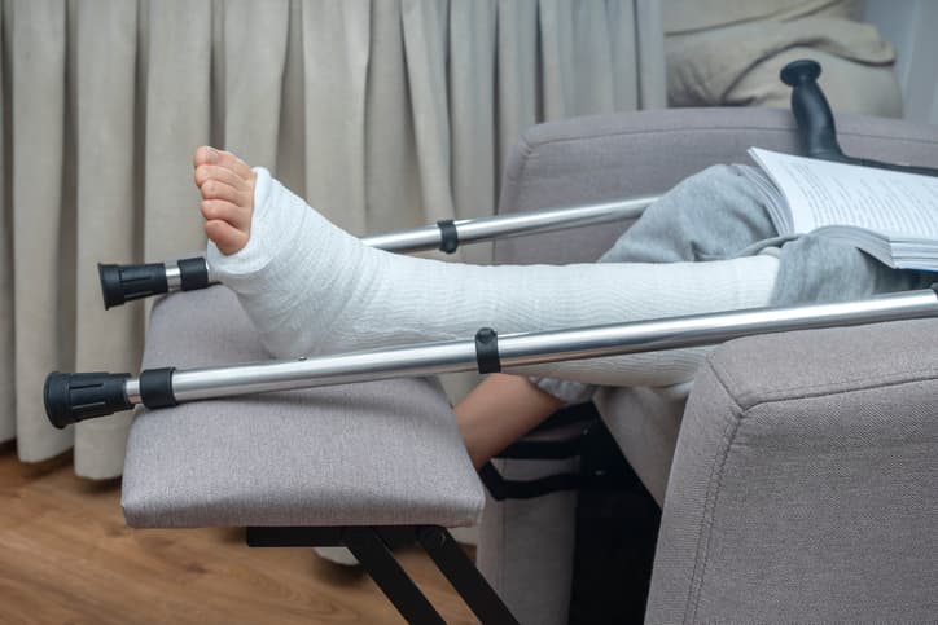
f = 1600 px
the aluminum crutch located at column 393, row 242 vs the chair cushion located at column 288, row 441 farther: The aluminum crutch
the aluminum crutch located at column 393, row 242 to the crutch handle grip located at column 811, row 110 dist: 0.4 metres
